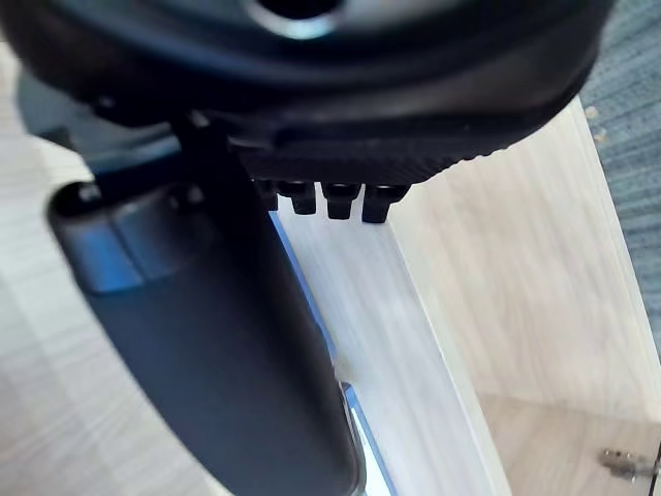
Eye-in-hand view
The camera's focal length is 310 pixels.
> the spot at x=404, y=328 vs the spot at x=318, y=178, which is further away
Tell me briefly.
Looks like the spot at x=404, y=328.
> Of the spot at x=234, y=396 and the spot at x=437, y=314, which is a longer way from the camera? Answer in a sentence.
The more distant is the spot at x=437, y=314.
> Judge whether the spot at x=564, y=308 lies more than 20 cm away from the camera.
Yes
